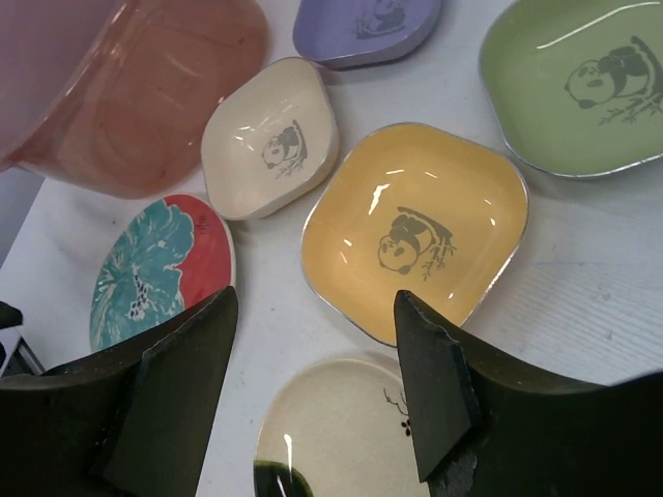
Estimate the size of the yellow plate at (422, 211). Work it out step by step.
Real span ≈ 14.3 cm
Opposite edges: (354, 322), (470, 142)
Span in pixels = √((470 − 354)² + (322 − 142)²) = 214 px
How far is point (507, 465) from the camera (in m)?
0.062
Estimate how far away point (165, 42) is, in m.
0.348
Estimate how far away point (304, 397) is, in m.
0.312
